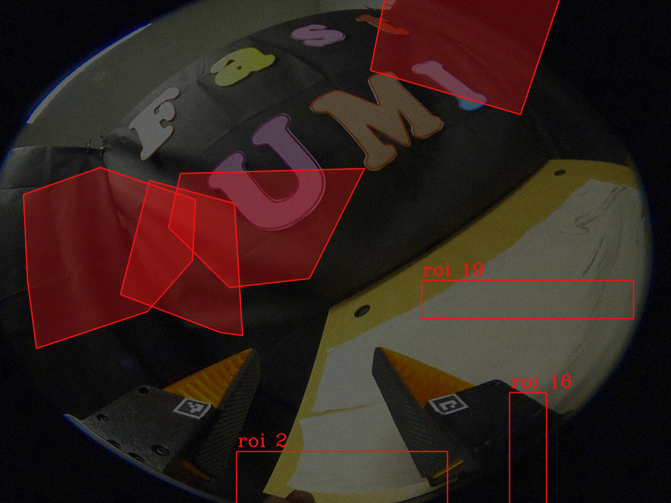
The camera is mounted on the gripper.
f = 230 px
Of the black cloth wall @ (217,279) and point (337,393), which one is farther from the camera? black cloth wall @ (217,279)
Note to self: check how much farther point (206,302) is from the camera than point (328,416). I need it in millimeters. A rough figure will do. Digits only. 347
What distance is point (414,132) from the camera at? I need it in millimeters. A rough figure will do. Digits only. 530
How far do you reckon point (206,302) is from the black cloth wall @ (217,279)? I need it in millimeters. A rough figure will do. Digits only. 103
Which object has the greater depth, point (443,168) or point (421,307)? point (443,168)
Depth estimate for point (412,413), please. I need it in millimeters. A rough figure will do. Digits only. 66
